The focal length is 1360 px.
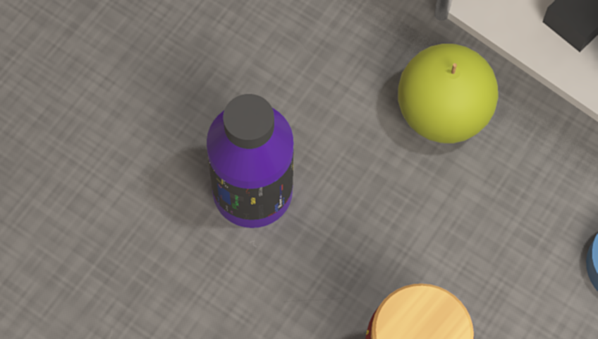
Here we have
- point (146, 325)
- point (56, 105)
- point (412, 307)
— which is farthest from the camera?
point (56, 105)

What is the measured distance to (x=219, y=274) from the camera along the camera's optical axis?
0.882 meters

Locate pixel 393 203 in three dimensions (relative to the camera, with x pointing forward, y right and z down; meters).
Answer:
(0.902, 0.062, 0.023)

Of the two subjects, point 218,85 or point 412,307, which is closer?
point 412,307

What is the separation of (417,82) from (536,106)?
102 millimetres

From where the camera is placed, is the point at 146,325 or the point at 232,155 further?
the point at 146,325

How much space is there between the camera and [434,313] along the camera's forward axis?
2.541 ft

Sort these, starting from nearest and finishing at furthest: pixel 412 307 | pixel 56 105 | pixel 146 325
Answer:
1. pixel 412 307
2. pixel 146 325
3. pixel 56 105

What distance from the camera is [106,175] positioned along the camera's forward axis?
908mm

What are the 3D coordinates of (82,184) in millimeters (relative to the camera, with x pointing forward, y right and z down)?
(905, -144, 10)

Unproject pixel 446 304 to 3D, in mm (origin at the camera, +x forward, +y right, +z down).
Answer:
(777, 84, 77)

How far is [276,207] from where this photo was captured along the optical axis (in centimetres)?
87.5

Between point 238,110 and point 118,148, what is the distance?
144mm

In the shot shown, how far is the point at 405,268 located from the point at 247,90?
0.542 ft

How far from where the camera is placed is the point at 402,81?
892mm

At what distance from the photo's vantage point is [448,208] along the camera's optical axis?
90.1 cm

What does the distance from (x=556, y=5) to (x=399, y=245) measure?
20.0cm

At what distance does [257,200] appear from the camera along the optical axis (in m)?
0.850

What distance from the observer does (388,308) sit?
2.544 ft

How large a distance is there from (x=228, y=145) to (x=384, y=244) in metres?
0.141

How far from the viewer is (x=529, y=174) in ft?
2.991

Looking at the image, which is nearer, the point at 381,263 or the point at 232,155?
the point at 232,155

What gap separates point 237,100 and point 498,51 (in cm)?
22.9
